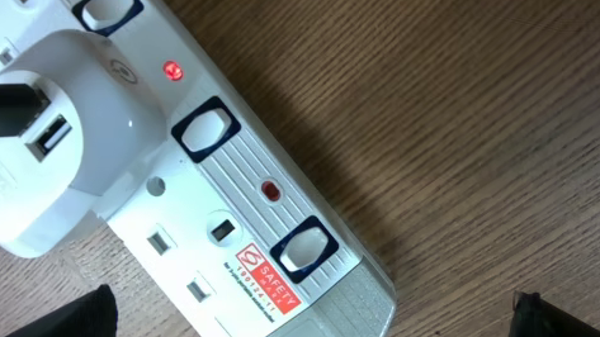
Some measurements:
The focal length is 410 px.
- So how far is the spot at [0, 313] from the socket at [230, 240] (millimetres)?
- About 140 mm, straight-line.
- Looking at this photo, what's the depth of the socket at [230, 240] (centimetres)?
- It's about 14.5 cm away.
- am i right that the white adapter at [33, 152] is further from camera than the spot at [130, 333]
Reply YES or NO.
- NO
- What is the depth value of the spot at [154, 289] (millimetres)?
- 184 mm, roughly.
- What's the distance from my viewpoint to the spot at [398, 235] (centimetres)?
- Its depth is about 15.9 cm.
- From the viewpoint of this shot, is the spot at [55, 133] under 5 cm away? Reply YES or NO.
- NO
